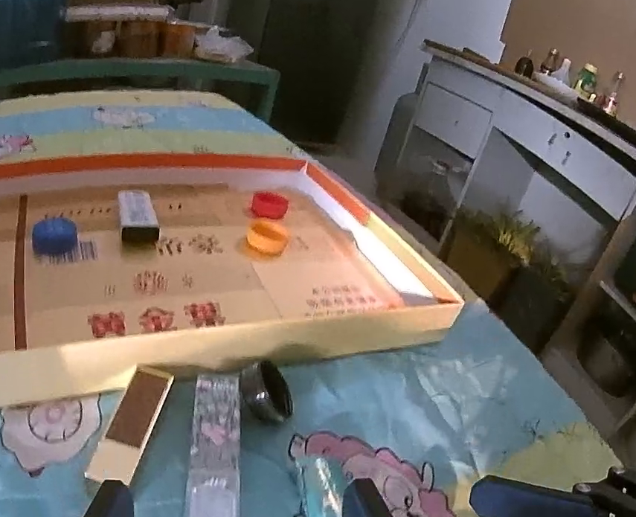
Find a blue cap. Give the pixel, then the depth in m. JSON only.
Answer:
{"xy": [54, 236], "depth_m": 0.247}

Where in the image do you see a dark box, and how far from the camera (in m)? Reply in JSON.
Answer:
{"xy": [139, 216], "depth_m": 0.289}

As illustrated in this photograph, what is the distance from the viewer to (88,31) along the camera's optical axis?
0.907 meters

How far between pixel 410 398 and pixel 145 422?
14.5cm

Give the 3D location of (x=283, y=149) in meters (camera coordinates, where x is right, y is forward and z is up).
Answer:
(-0.040, 0.579, 0.142)

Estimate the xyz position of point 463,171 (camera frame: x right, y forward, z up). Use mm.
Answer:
(522, 1567, 328)

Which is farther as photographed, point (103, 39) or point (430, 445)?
point (103, 39)

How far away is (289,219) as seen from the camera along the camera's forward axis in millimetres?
380

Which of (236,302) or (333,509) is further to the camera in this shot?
(236,302)

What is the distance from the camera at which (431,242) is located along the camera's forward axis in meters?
1.574

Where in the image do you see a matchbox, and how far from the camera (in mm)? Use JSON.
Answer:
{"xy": [127, 434], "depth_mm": 154}

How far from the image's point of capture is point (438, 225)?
1592 mm

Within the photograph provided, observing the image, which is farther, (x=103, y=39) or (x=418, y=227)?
(x=418, y=227)

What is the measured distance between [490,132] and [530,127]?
155 millimetres

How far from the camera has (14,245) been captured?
0.246 m

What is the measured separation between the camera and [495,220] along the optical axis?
58.50 inches

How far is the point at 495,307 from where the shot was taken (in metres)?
1.402

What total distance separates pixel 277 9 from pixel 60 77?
1347 millimetres

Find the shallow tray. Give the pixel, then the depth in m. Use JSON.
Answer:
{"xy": [68, 381], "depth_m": 0.169}

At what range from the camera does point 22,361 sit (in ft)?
0.496

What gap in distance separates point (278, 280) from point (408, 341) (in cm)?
9.2
